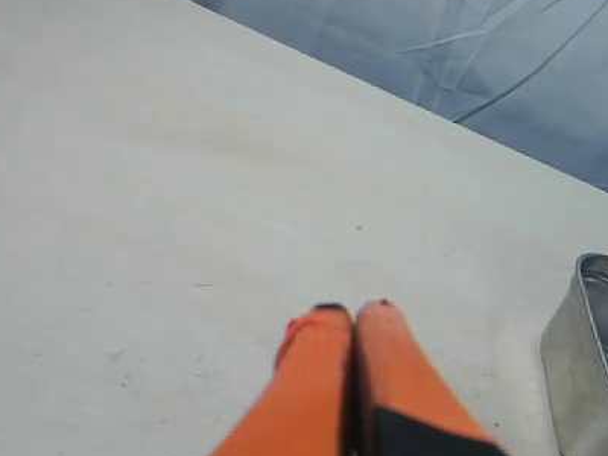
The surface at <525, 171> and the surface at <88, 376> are 47 cm apart.
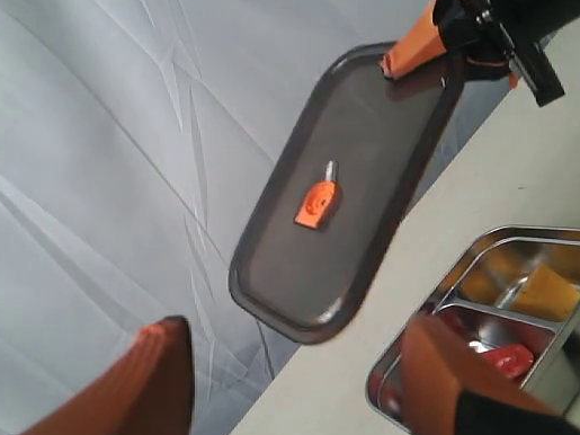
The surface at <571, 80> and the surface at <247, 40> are 47 cm apart.
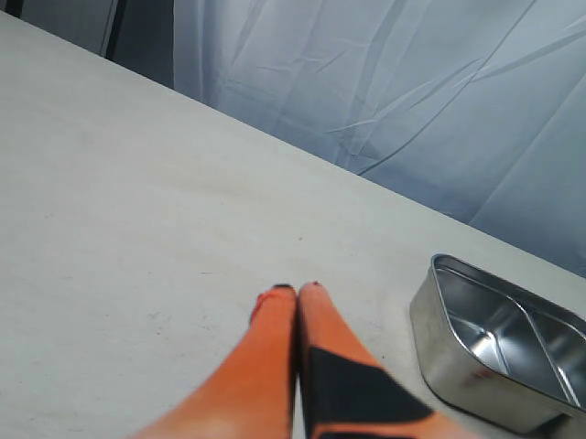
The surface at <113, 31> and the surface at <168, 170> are 59 cm apart.
